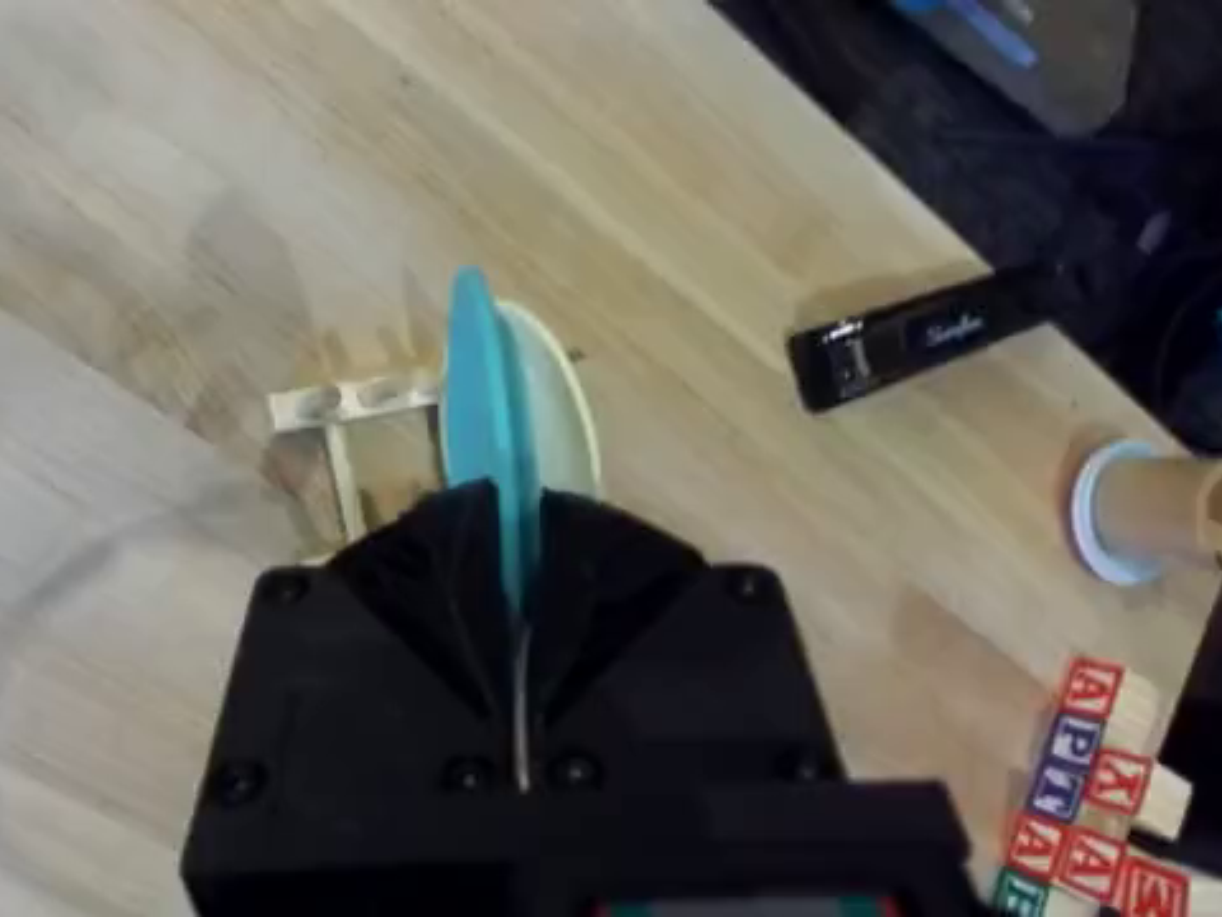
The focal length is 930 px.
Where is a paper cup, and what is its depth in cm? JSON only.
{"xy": [1157, 503], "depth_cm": 49.1}
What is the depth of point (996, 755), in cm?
50.6
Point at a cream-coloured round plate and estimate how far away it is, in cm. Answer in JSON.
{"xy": [558, 424], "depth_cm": 29.5}
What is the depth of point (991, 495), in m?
0.52
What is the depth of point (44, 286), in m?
0.35
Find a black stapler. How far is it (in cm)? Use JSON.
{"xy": [922, 329], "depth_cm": 42.7}
